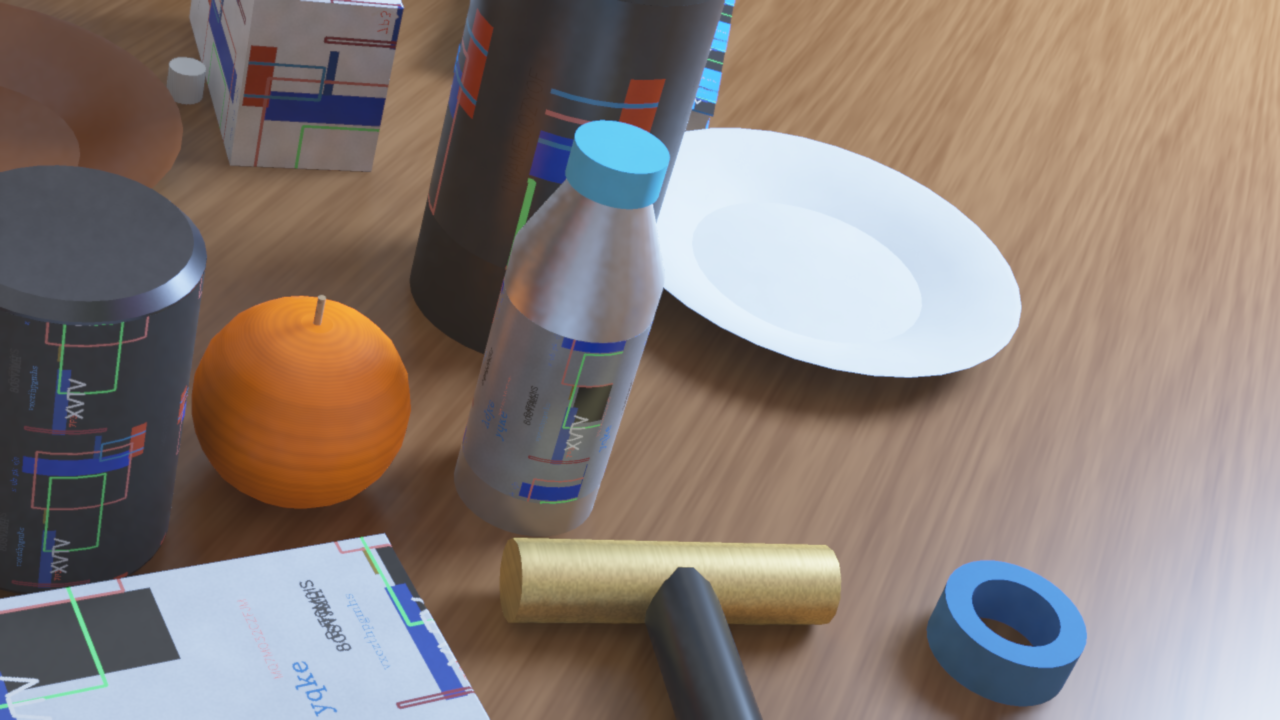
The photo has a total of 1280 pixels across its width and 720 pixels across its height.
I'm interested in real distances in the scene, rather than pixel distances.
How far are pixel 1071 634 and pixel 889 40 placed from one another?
48.6 centimetres

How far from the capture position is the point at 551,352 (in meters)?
0.584

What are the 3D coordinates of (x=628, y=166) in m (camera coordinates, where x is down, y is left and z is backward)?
(-0.058, 0.003, -0.559)

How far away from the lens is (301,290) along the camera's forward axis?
0.707 metres

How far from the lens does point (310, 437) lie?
571mm

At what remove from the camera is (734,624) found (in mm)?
620

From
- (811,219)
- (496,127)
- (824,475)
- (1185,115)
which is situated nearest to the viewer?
(496,127)

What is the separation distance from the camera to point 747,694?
1.839 feet

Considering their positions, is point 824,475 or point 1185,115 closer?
point 824,475

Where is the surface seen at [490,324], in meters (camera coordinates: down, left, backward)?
(-0.013, 0.056, -0.696)

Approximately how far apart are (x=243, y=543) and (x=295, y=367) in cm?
6.3

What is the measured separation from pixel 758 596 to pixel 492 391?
0.360 feet

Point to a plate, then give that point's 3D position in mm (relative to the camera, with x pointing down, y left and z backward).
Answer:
(830, 257), at (-45, -84, -819)

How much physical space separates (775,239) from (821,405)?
0.368ft

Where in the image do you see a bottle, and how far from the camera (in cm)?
[567,338], 58.0 cm

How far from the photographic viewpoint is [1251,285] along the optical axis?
90.9 cm

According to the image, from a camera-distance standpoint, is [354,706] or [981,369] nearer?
[354,706]

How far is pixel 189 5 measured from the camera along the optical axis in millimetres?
862

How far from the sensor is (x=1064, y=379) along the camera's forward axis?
0.796 meters
